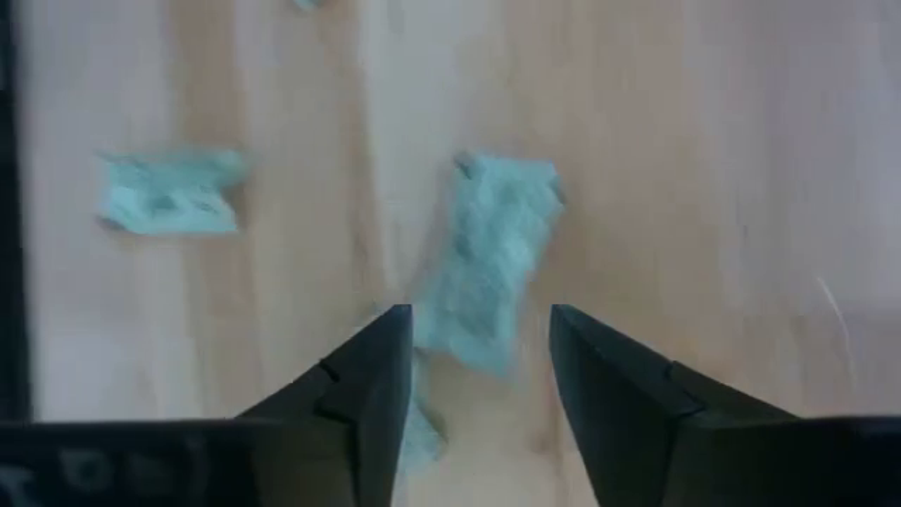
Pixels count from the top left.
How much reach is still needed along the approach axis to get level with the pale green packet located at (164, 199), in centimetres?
~5.5 centimetres.

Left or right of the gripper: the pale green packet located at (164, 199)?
Left.

